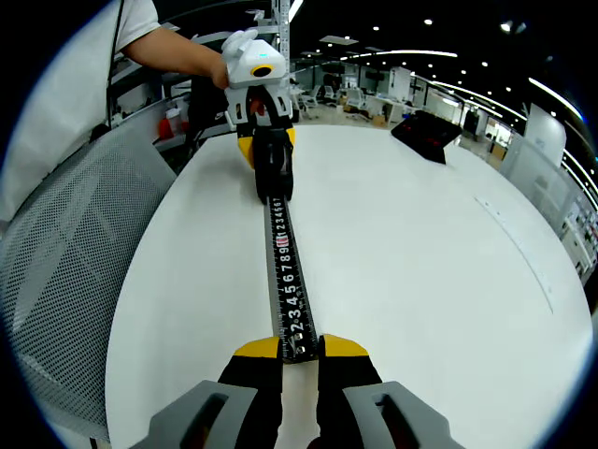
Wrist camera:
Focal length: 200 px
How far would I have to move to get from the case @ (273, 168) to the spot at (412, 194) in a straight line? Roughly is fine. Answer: approximately 0.21 meters
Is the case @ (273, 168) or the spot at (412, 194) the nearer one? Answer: the case @ (273, 168)
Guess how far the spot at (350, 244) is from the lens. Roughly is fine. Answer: approximately 0.19 meters
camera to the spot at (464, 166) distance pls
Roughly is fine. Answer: approximately 0.41 meters
